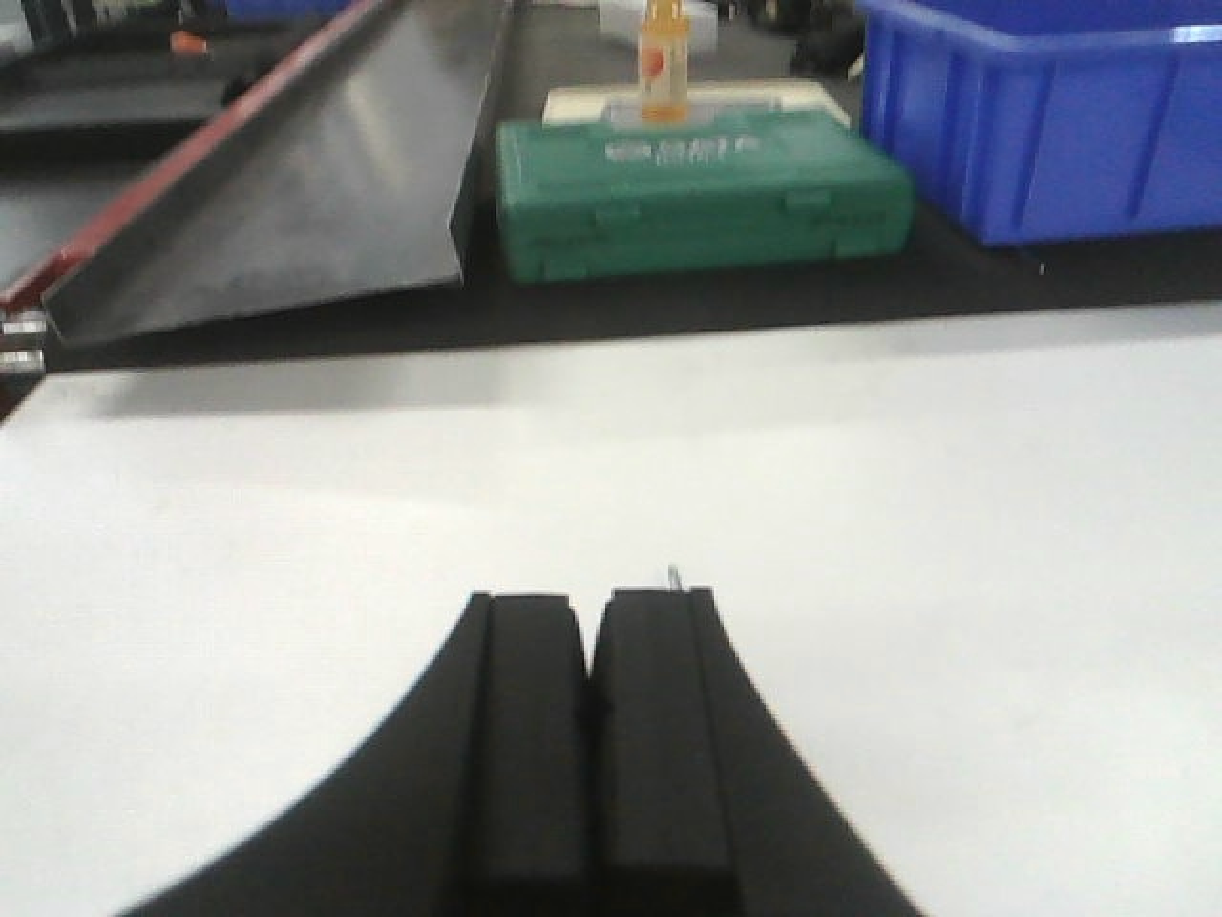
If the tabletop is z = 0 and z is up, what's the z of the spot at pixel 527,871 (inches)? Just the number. 10.8
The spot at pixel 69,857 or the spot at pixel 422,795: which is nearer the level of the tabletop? spot at pixel 69,857
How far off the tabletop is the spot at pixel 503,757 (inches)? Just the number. 10.7
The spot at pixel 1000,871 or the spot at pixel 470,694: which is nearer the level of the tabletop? spot at pixel 1000,871
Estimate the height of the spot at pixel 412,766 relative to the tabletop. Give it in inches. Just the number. 10.8
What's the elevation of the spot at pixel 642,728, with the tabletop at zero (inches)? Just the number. 10.7
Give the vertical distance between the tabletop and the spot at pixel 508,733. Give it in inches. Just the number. 10.7
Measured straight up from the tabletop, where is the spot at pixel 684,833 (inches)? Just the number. 10.8
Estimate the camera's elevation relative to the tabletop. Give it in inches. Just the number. 13.5
